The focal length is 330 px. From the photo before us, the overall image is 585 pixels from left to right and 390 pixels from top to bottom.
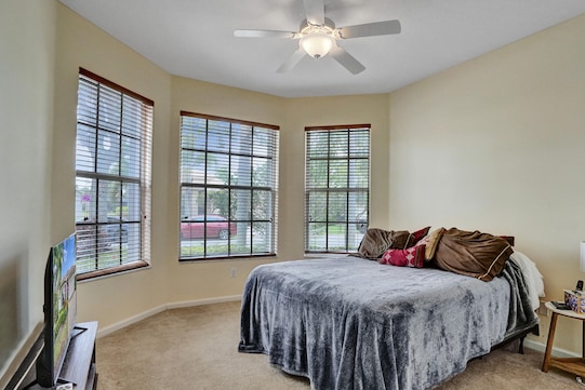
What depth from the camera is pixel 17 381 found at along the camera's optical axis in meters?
1.45

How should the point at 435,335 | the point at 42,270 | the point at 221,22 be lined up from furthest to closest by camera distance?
the point at 221,22 → the point at 42,270 → the point at 435,335

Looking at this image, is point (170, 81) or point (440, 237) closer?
point (440, 237)

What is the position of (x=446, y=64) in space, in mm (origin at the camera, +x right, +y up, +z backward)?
(1679, 1423, -3532)

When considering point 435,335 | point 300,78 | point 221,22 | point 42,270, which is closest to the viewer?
point 435,335

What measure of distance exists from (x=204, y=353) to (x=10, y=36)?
2418mm

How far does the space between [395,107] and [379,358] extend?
3463 mm

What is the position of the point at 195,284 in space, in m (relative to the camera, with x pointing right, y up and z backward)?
(-1.20, -1.12, -4.10)

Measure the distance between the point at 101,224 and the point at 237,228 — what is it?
63.9 inches

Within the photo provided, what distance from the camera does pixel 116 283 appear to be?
329cm

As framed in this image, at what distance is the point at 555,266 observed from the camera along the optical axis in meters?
2.65

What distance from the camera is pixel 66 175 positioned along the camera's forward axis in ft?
9.10

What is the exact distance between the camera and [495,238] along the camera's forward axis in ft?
8.63

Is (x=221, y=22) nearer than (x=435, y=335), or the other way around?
(x=435, y=335)

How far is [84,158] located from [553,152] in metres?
4.09

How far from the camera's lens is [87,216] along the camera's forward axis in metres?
3.05

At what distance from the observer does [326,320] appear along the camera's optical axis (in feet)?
6.70

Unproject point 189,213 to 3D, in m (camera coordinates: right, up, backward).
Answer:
(-1.27, -0.23, -4.14)

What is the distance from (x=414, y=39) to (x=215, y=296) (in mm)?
3660

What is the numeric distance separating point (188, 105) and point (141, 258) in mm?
1899

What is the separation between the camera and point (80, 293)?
2.93 m

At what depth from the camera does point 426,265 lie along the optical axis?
2.92m
